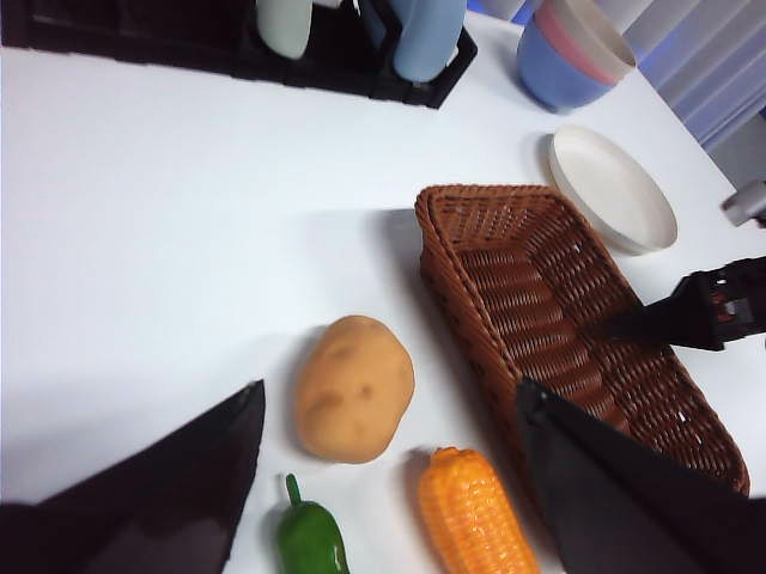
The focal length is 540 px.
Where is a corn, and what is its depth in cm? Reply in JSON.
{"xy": [469, 517], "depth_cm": 28.9}
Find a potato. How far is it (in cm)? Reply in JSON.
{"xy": [357, 377], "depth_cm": 30.1}
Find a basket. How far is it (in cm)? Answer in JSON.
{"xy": [524, 281], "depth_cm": 48.7}
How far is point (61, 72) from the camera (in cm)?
39.9
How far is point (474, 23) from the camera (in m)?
0.818
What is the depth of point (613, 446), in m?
0.095
